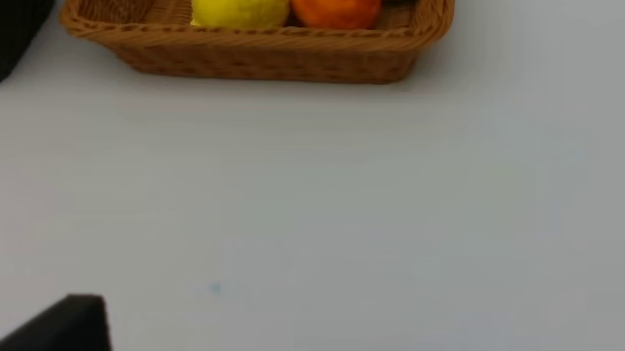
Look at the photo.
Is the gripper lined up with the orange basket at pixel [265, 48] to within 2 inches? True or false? False.
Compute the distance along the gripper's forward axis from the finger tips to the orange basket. That'd be 15.5 inches.
